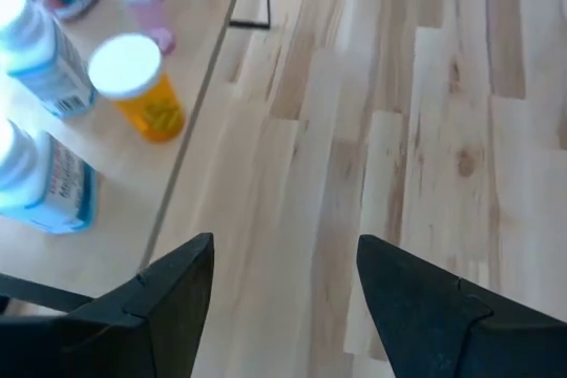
Prompt: If the robot shifts sideways to the camera's left, does it go toward or away from the small pink bottle @ (152, 25)?
Response: Toward

Prompt: Someone meant to say 'the left one' of the white bottle @ (13, 24) and the yellowish bottle @ (127, 72), as the camera sees them, but said 'the right one' by mistake. Which did they intend, the white bottle @ (13, 24) or the yellowish bottle @ (127, 72)?
Response: The white bottle

Prompt: Stitching this image onto the right end of a panorama, would the small pink bottle @ (152, 25) sit nearer the stitch line than the far edge?
Response: Yes

Prompt: If something were placed exactly halfway between the yellowish bottle @ (127, 72) and the white bottle @ (13, 24), would it appear to the right of the yellowish bottle @ (127, 72)?
Response: No

